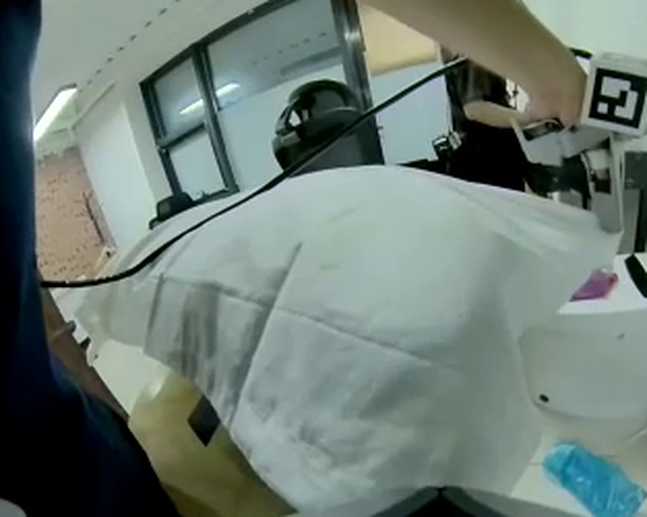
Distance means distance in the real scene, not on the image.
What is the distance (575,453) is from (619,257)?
2.272 feet

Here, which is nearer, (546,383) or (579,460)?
(579,460)

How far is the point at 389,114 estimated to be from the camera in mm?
2783

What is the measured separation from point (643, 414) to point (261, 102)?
376.9 centimetres

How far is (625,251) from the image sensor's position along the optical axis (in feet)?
3.218

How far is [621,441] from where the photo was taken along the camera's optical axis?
56.6 cm

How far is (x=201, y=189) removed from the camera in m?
3.999

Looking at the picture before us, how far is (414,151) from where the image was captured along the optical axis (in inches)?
110.23

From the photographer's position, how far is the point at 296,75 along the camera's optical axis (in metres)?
3.017

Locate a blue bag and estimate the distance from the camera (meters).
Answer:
(594, 487), 0.470 meters

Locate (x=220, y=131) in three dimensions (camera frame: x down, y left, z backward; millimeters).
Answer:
(-1372, 1149, -3598)

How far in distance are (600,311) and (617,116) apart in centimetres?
63.3

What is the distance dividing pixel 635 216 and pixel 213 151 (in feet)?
12.469

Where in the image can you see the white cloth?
(368, 336)

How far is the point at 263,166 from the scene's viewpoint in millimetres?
3515

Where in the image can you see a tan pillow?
(205,460)

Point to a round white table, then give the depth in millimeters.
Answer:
(621,367), 567 millimeters

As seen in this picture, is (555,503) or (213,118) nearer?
(555,503)

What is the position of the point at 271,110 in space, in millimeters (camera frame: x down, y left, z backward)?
(-1450, 557, -3254)

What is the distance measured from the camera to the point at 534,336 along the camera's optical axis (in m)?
0.763

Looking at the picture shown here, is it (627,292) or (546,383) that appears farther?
(546,383)
